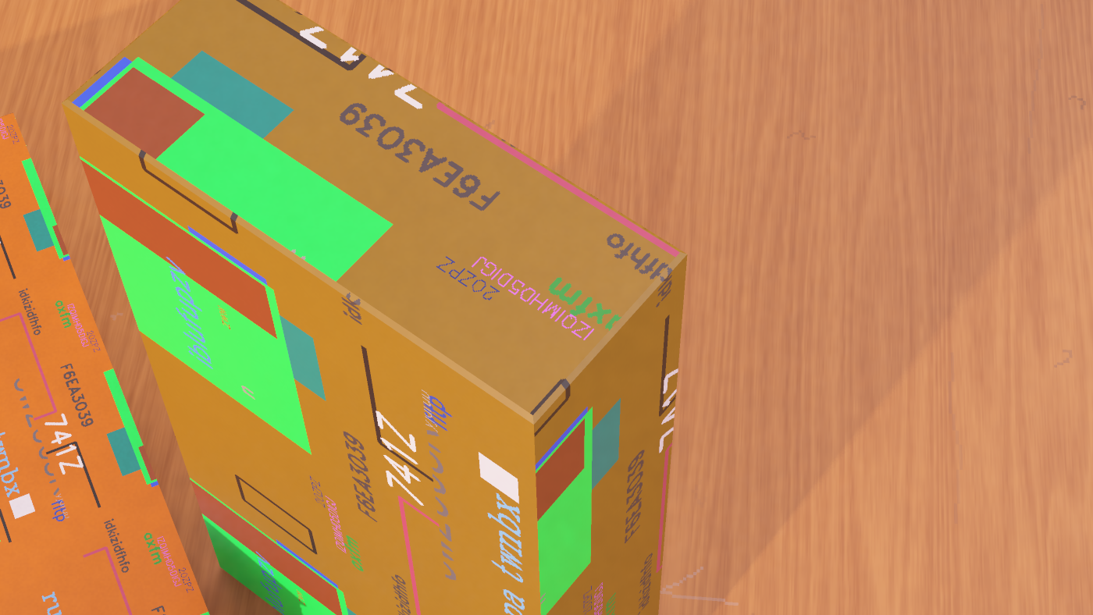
What's the range from the camera to pixel (176, 320) (m)? Round it.
0.37 m, roughly.

Given pixel (12, 32) and pixel (332, 51), return the one farther from the camera.
Probably pixel (12, 32).

So how much further back is pixel (63, 28) than pixel (222, 325), then (m)? Round it.
Pixel (63, 28) is 0.21 m farther back.

